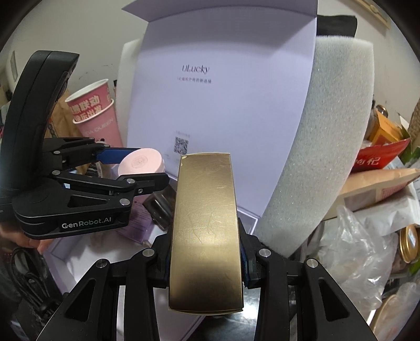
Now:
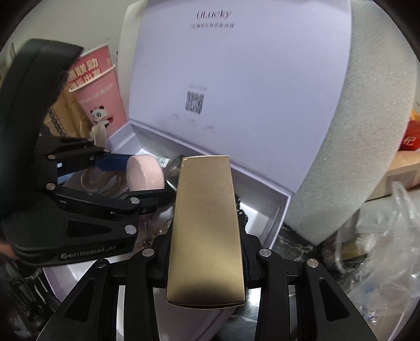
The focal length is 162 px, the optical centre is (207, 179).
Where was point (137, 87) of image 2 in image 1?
[134, 126]
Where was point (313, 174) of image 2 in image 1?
[275, 201]
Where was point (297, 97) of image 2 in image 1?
[258, 143]
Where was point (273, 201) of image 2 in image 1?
[245, 223]
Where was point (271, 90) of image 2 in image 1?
[238, 138]
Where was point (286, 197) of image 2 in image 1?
[254, 219]
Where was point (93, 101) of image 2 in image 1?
[95, 133]
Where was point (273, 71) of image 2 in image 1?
[240, 122]
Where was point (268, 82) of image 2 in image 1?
[236, 132]
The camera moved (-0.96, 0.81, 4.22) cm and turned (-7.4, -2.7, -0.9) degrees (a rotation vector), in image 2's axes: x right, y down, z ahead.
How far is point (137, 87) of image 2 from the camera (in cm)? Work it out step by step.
In image 1: (134, 126)
Lens distortion: too large to triangulate
Estimated depth ≈ 16.8 cm
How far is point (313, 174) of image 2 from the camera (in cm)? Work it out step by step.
In image 1: (275, 201)
Lens distortion: too large to triangulate
Estimated depth ≈ 11.2 cm
